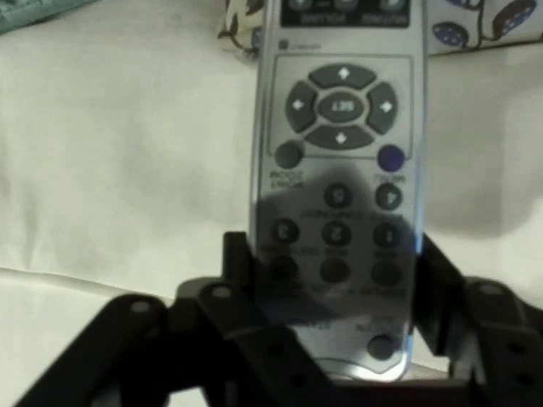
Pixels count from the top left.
The grey remote at pixel (342, 103) to the point at (391, 354), how far, in millimetres? A rough figure will do.

About 72 millimeters

Which would the camera see as farther away: the point at (166, 83) or the grey remote at pixel (342, 103)?

The point at (166, 83)

Are the camera and the point at (288, 257) separated by more than 100 millimeters? Return a boolean.

True

At what distance from the camera does the point at (391, 354) appear, in millimetres? A rough figure will do.

About 152 millimeters

Depth of the point at (101, 87) minus depth of the point at (490, 296), in millimetres? A rough figure will do.

About 165 millimeters

Depth reading at the point at (298, 147), in millimetres? A rough figure will do.

About 152 millimeters

depth of the point at (394, 166)
Give it in millimetres. A rough figure will do.

About 150 millimeters

